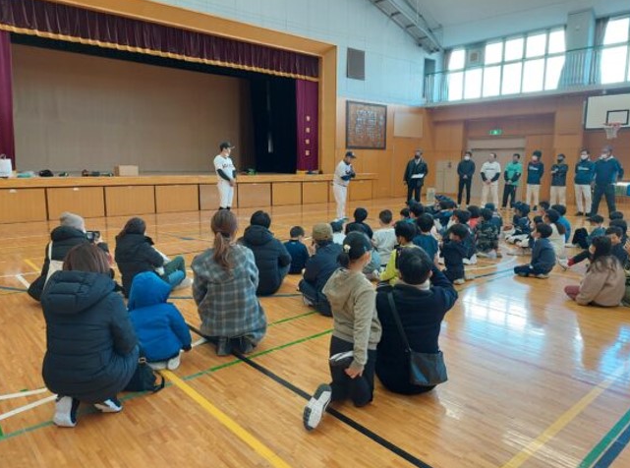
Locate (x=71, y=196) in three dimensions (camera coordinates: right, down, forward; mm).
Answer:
(-5338, -828, 10159)

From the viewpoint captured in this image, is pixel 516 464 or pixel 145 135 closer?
pixel 516 464

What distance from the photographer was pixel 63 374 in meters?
2.29

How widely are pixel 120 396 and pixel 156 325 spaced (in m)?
0.45

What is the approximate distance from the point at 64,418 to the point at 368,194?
1429 cm

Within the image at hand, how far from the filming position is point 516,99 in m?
15.8

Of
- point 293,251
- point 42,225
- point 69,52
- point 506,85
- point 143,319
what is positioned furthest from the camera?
point 506,85

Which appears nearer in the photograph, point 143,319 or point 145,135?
point 143,319

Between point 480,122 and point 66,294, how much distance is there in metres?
17.6

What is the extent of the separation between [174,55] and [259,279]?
9.24 metres

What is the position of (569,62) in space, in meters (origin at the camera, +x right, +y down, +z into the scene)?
(8.06, -5.43, 14.72)

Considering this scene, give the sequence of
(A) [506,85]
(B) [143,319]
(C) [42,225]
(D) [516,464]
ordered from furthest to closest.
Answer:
(A) [506,85] → (C) [42,225] → (B) [143,319] → (D) [516,464]

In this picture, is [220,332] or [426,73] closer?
[220,332]

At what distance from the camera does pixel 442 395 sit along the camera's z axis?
275cm

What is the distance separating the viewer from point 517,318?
4106 mm

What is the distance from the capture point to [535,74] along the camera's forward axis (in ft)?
52.4

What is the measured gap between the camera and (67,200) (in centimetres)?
1009

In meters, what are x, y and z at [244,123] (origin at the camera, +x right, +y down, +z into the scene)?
(-2.65, -4.14, 17.38)

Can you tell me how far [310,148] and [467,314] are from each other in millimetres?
11485

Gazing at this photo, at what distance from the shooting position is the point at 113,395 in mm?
2469

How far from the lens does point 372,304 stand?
8.08 ft

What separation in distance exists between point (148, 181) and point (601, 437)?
10680 millimetres

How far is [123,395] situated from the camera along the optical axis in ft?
8.90
